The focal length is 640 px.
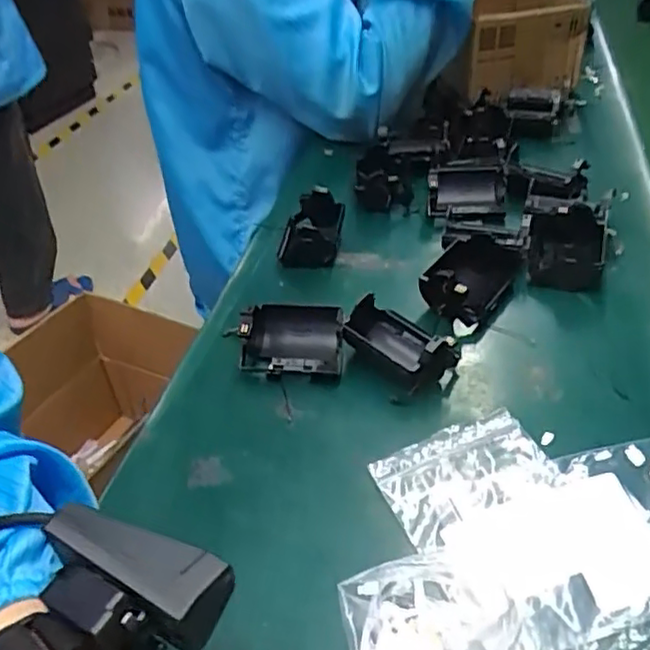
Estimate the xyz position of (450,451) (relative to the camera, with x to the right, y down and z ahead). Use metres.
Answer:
(0.076, 0.077, 0.388)

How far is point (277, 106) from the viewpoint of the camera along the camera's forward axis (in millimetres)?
794

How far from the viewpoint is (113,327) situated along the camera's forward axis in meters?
1.272

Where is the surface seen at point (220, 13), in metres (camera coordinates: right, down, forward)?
(-0.121, -0.360, 0.740)

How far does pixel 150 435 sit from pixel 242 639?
14.6 centimetres

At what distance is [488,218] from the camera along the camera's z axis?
572 millimetres

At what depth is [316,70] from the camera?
724mm

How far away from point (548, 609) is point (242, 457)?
0.616 feet

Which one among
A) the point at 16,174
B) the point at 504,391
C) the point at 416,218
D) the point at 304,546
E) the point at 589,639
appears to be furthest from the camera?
the point at 16,174

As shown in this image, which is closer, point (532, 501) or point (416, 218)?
point (532, 501)

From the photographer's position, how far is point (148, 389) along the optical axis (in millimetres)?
1345

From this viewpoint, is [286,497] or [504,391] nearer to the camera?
[286,497]

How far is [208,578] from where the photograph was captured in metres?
0.227

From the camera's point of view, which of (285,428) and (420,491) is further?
(285,428)

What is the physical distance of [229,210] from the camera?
91.1cm

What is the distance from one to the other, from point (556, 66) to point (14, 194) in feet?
4.233

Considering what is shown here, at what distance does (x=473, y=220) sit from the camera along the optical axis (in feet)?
1.896

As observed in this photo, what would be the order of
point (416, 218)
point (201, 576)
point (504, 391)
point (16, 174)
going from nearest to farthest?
point (201, 576)
point (504, 391)
point (416, 218)
point (16, 174)

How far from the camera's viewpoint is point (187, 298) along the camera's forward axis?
6.974 feet

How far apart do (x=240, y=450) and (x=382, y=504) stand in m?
0.094

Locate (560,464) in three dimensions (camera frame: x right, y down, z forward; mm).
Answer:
(137, 81, 373)

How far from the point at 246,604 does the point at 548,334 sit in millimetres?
283

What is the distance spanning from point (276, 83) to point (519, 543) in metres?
0.611
